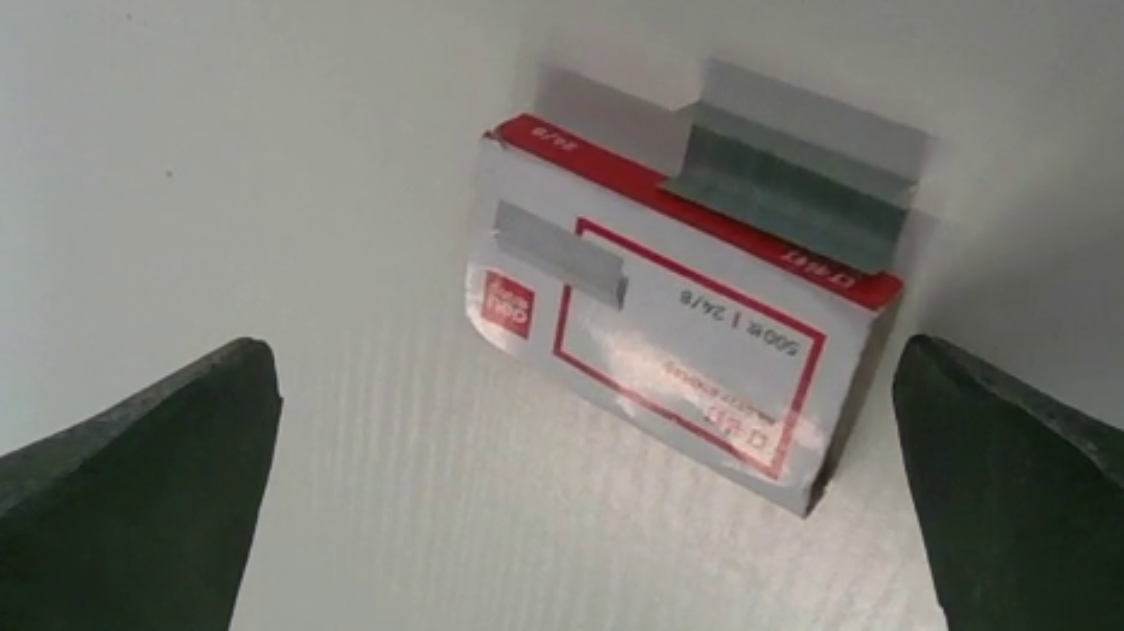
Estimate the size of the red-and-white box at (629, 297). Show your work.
Physical size ≈ 6.6 cm
Edges: (478, 229), (849, 396)
Apparent size = √((849 - 478)² + (396 - 229)²) = 407 px
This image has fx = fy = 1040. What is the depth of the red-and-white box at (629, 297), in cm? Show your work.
Distance = focal length × physical size / apparent size = 1040 × 6.6 / 407 = 16.9 cm
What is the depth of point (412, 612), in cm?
23.3
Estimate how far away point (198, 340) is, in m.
0.248
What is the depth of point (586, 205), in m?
0.161
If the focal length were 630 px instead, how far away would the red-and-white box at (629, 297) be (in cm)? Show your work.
Distance = focal length × physical size / apparent size = 630 × 6.6 / 407 = 10.2 cm
